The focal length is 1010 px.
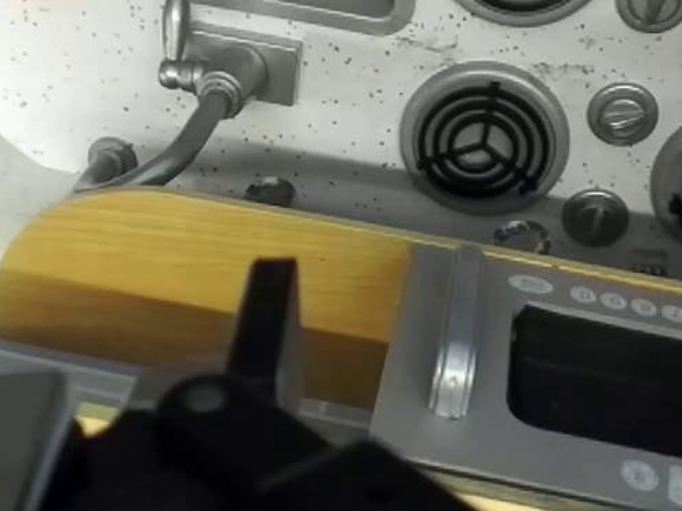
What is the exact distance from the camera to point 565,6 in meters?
0.679

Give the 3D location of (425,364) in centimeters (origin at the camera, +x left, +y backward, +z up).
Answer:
(-3.8, -46.0, -4.9)

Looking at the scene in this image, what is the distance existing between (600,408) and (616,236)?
335 mm

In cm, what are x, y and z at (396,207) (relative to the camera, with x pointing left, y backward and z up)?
(-4.4, -79.8, 3.9)

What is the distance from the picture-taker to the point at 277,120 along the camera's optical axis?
786 millimetres

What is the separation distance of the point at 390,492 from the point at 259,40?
2.262 feet

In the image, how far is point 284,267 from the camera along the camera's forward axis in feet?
0.491

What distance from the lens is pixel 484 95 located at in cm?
72.8

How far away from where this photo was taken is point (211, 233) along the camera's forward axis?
0.577 m

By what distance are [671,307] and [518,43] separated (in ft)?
0.899

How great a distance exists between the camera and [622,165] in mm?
734

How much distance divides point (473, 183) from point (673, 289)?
0.275 meters

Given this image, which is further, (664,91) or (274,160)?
(274,160)

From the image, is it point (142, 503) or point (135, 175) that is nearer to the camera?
point (142, 503)

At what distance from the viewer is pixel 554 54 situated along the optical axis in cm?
70.3

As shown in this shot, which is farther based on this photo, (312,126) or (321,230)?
(312,126)

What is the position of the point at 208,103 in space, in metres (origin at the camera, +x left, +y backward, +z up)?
(0.091, -0.701, 0.105)

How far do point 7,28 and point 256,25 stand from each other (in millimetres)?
211

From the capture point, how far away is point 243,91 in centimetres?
72.8

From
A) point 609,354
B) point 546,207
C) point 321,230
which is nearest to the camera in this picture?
point 609,354

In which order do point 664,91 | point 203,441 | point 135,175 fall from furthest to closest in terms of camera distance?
point 664,91 → point 135,175 → point 203,441

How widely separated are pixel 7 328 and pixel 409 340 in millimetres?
281

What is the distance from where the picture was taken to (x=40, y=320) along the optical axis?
62.3 cm
